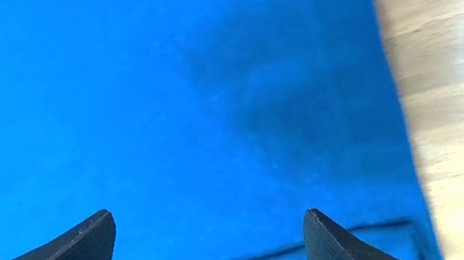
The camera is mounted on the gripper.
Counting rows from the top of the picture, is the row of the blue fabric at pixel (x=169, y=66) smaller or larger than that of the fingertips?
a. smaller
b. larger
a
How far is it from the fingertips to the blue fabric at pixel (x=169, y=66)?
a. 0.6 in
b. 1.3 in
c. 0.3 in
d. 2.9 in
d
